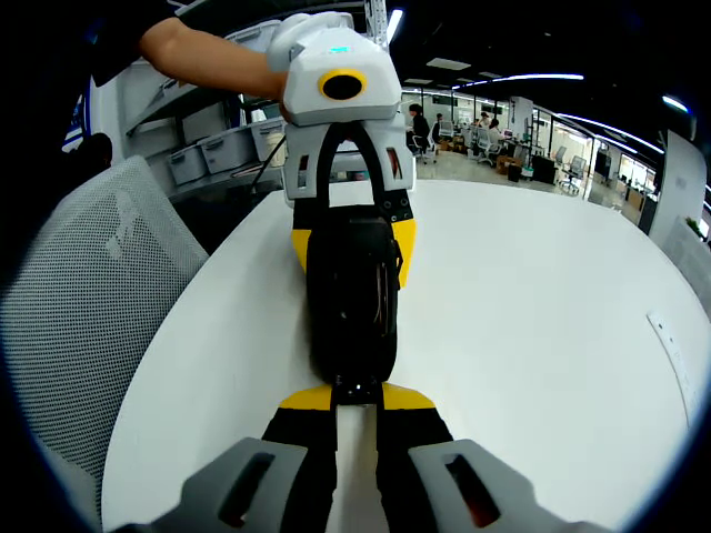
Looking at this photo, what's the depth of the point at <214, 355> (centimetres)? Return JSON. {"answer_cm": 14.8}
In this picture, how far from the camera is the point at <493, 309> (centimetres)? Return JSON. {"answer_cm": 17.1}
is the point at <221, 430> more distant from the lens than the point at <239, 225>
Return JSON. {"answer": false}
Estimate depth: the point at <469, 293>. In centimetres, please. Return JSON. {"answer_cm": 18.8}
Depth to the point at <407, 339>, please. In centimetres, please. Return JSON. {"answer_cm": 15.7}
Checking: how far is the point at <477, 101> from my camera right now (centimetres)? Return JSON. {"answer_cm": 412.6}
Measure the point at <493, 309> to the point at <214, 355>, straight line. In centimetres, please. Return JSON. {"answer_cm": 22.6}
